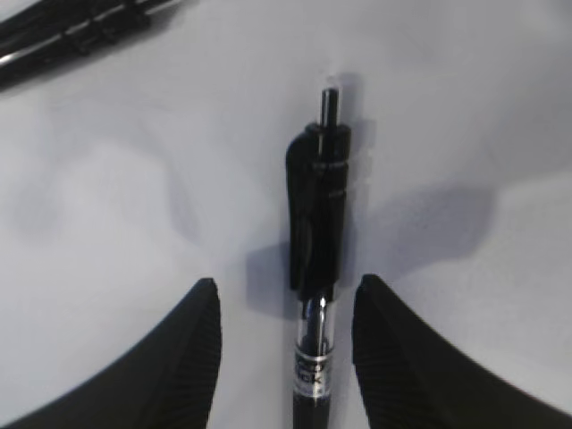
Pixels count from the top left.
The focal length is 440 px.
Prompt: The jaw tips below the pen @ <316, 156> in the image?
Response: yes

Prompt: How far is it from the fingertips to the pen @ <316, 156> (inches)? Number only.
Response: 1.6

